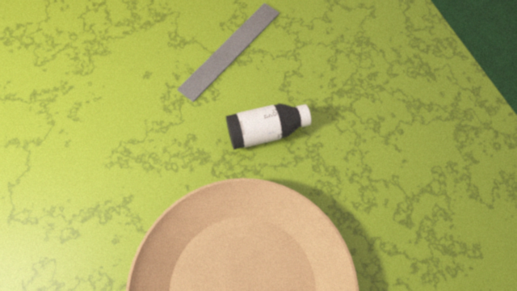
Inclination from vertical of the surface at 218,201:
56°
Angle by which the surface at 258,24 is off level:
0°
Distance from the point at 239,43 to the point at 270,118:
16.4 cm
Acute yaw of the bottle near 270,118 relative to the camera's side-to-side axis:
15°
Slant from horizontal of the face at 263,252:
0°
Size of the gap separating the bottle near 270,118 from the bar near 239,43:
6.4 cm
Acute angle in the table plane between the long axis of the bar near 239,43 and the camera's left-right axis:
52°
